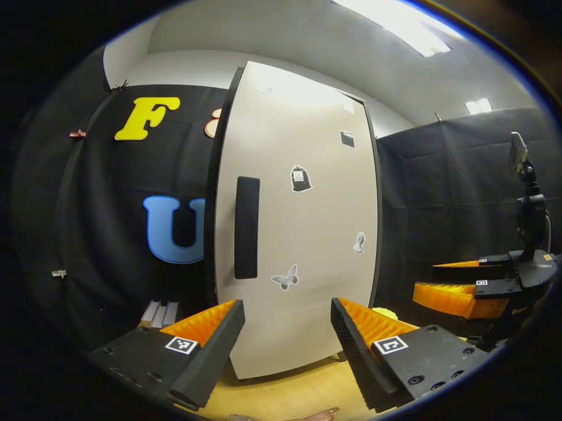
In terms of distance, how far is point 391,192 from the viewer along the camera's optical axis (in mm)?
1064

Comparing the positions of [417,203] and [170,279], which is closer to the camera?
[170,279]

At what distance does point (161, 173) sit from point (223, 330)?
775mm

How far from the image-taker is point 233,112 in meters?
0.297

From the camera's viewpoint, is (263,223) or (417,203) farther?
(417,203)

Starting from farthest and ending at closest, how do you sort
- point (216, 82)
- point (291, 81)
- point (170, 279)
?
point (216, 82)
point (170, 279)
point (291, 81)

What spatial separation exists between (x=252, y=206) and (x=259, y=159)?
0.092 m

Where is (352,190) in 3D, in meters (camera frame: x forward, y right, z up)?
(0.369, 0.150, 0.048)

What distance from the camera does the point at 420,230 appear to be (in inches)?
34.25

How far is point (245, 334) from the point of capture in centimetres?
26.1

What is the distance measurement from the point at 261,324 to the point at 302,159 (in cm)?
35.2

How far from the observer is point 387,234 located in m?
1.033

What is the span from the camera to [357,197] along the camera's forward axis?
14.67 inches

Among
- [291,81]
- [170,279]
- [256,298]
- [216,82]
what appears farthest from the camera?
[216,82]

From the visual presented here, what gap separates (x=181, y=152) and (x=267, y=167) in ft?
2.015

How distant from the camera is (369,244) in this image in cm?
37.4

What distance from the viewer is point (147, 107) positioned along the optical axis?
62.7 centimetres

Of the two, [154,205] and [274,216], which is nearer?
[274,216]

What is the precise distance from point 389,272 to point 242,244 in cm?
108.8

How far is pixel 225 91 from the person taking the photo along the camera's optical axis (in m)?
0.855

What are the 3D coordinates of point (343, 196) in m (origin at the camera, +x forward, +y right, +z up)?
(0.359, 0.126, 0.033)

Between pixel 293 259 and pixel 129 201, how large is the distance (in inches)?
28.03

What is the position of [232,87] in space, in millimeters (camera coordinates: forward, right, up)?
(318, -109, 308)
